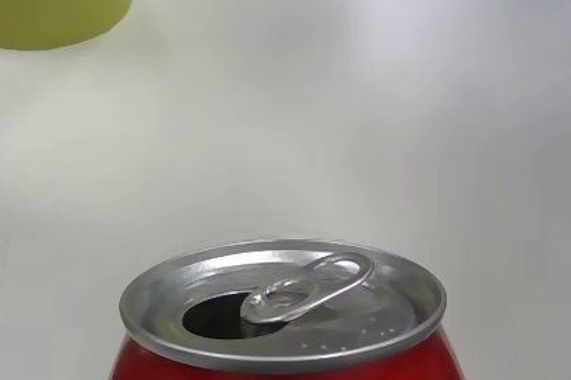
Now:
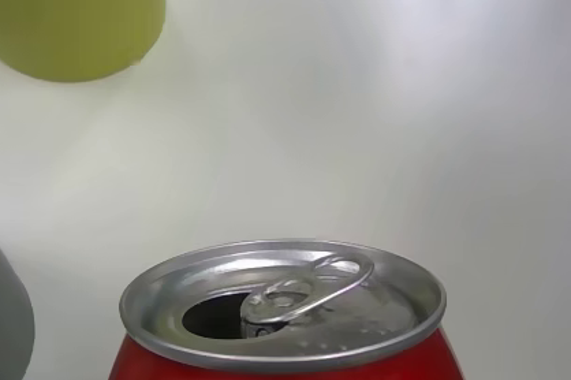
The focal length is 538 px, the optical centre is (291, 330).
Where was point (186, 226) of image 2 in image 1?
[158, 172]
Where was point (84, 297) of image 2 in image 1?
[38, 243]
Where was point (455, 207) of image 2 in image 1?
[452, 147]
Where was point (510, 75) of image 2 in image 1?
[486, 39]
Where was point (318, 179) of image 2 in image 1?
[301, 127]
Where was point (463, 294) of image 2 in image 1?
[477, 227]
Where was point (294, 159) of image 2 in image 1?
[273, 110]
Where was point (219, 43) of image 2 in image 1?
[187, 17]
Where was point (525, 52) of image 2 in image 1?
[497, 21]
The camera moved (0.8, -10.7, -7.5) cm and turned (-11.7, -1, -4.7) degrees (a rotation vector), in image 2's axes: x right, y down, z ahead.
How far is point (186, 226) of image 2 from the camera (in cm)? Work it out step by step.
Match in image 1: (158, 172)
Lens distortion: small
Without the rotation = (158, 172) rotated by (11.7, 1, 4.7) degrees = (176, 33)
Disparity in y = 33 − 226 = -193 px
Pixels from centre = 33 − 330 = -297 px
Depth = (focal length × move down − pixels from centre × move ahead) ÷ disparity = (538 × (-10.7) − (-297) × (-7.5)) ÷ (-193) = (-5756.6 − 2227.5) ÷ (-193) = -7984.1 ÷ (-193) = 41.4 cm
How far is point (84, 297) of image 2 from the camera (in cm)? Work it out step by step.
Match in image 1: (38, 243)
Lens distortion: small
Without the rotation = (38, 243) rotated by (11.7, 1, 4.7) degrees = (48, 104)
Disparity in y = 104 − 297 = -193 px
Pixels from centre = 104 − 330 = -226 px
Depth = (focal length × move down − pixels from centre × move ahead) ÷ disparity = (538 × (-10.7) − (-226) × (-7.5)) ÷ (-193) = (-5756.6 − 1695) ÷ (-193) = -7451.6 ÷ (-193) = 38.6 cm
